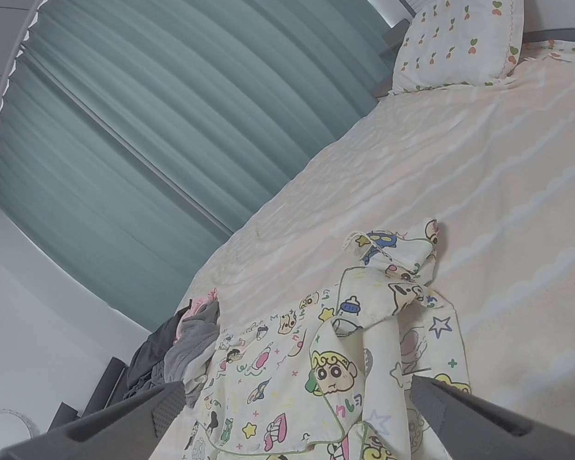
Ranking pixel [258, 319] and pixel [95, 242] by distance from the camera, which comes out farther? pixel [95, 242]
Which sits closer to the camera, pixel [385, 419] or pixel [140, 222], in this frame? pixel [385, 419]
Straight-line distance, pixel [299, 80] to pixel [293, 404], in inches? No need to be exact. Just the number. 60
What's the camera depth reading for pixel [299, 80], in inches? No need to be exact. Just the number. 52
What's the distance between pixel [258, 319] and pixel [95, 242], in inches? No need to be exact. Just the number. 85
What depth would a depth sensor at the camera report for pixel [485, 263], in inches? No need to be exact. Just the number. 8
Depth to pixel [293, 404], please. Report lengths in inches. No need to be exact. Just the number. 10
